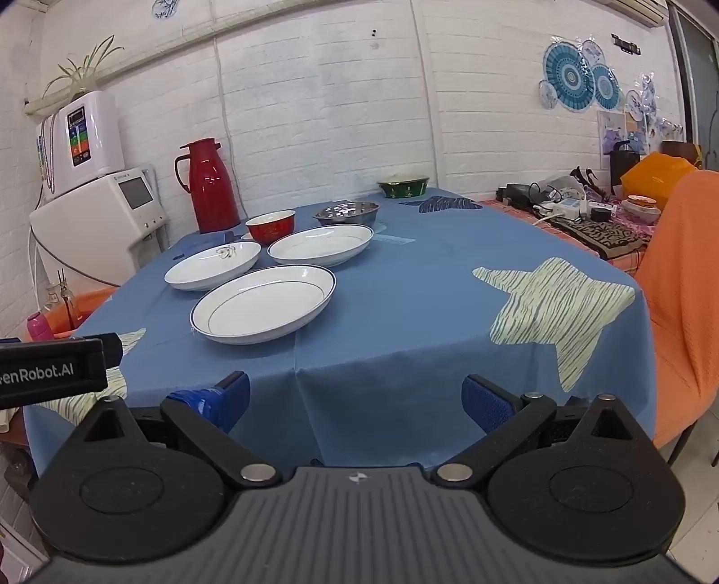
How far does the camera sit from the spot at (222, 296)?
42.0 centimetres
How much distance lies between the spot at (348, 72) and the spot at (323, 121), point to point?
19.4 centimetres
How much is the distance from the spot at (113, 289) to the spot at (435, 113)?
119.1 centimetres
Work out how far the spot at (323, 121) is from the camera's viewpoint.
97.8 centimetres
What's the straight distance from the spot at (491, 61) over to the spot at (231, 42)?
91.1 centimetres
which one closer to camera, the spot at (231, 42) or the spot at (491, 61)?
the spot at (231, 42)
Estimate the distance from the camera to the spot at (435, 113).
100.9 centimetres
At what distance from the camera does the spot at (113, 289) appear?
83.2 centimetres
